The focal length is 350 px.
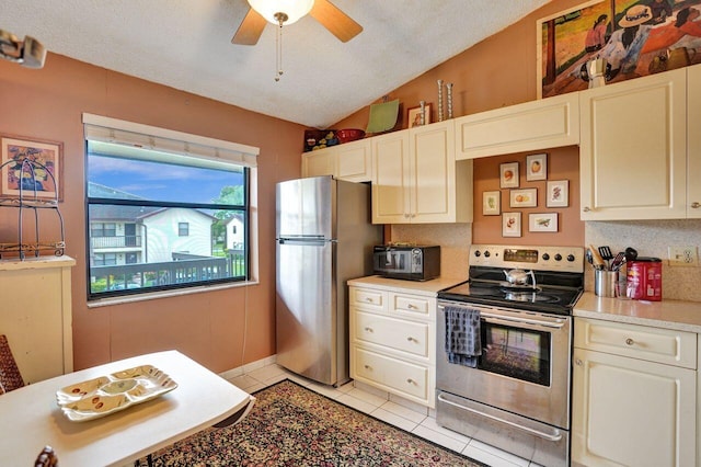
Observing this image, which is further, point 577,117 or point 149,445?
point 577,117

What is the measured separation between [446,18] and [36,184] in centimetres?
297

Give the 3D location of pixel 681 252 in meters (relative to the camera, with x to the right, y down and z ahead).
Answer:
(2.02, 0.12, 2.12)

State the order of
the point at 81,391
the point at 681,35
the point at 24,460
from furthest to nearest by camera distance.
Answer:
the point at 681,35 → the point at 81,391 → the point at 24,460

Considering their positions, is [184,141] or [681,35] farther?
[184,141]

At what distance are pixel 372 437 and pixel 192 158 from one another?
263 centimetres

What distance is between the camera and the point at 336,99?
336cm

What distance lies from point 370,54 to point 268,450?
2.94 metres

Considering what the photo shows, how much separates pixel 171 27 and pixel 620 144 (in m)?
2.84

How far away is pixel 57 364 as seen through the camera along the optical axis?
1811 millimetres

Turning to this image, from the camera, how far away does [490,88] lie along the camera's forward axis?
2.80m

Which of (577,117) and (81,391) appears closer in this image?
(81,391)

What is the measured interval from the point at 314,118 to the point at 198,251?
1.77 metres

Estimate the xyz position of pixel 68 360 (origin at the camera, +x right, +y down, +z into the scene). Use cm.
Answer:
(-150, 67, 185)

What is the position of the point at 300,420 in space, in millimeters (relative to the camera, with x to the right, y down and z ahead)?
(-357, 1338, 2486)

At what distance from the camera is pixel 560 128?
221 centimetres

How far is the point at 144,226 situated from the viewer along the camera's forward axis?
280cm

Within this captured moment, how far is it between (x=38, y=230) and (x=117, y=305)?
693 millimetres

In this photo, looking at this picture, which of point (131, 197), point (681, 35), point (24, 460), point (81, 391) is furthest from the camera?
point (131, 197)

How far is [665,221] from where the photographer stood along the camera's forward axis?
85.0 inches

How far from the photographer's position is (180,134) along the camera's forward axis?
9.16 ft

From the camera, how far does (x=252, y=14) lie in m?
1.77

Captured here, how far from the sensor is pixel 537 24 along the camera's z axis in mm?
2590
